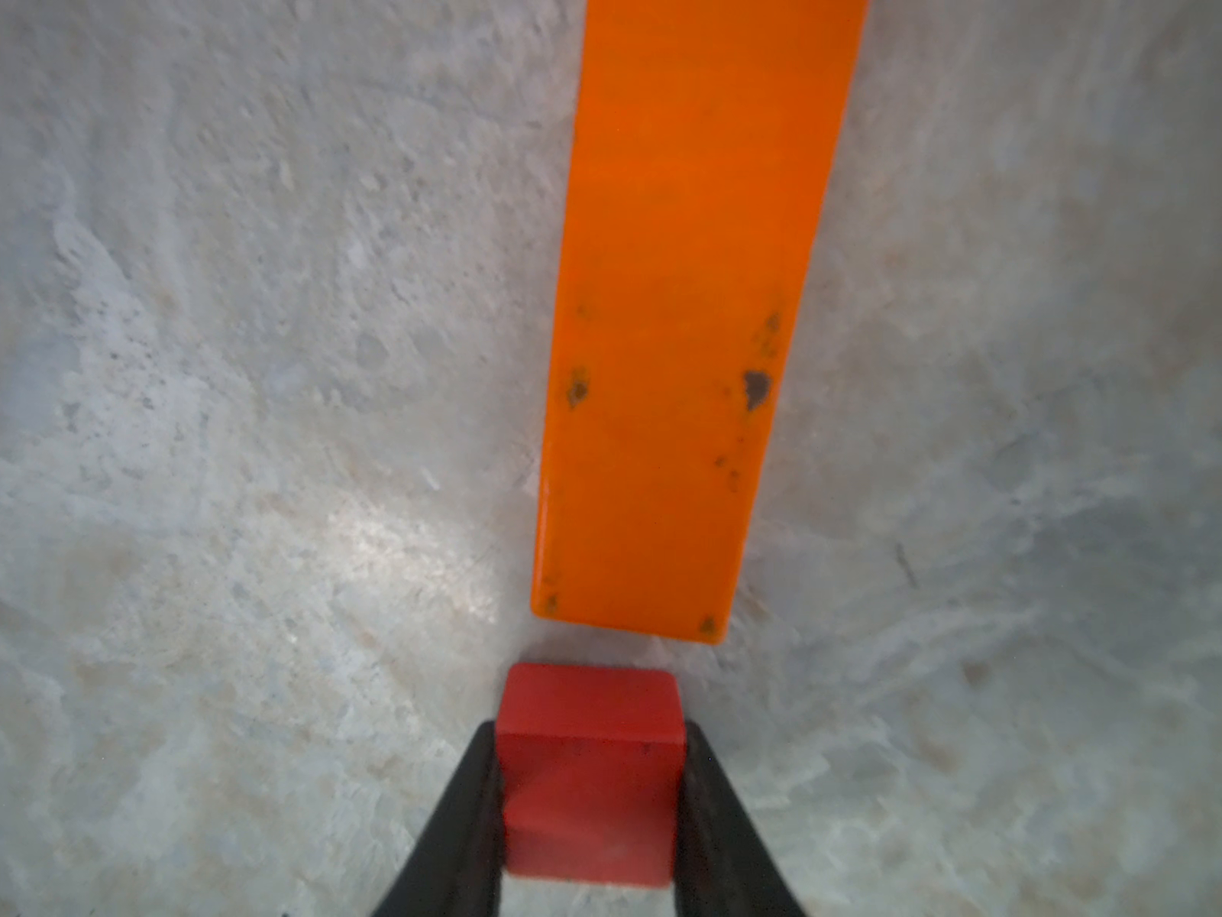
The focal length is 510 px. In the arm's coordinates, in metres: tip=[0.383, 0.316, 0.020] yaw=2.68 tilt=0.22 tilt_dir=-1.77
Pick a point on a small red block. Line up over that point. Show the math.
Small red block: pixel (586, 762)
Spot straight below the gripper: (597, 751)
Error right in the picture: about -0.001 m
Error up in the picture: about 0.009 m, ignoring height (the point only appears below the landing spot because of the viewpoint)
Picture right, in the arm's axes = (cos(yaw), sin(yaw)) = (cos(2.68), sin(2.68)) = (-0.895, 0.445)
Picture up, in the arm's axes = (-sin(yaw), cos(yaw)) = (-0.445, -0.895)
Move = error right * picture right + error up * picture up = -0.001 * (-0.895, 0.445) + 0.009 * (-0.445, -0.895) = (-0.003, -0.008) m
New position = tip + move = (0.383, 0.316) + (-0.003, -0.008) = (0.380, 0.308) m
Distance to move = sqrt((-0.003)^2 + (-0.008)^2) = 0.009 m
Lined up before the move (within 0.02 m)? 0.009 < 0.02, so yes
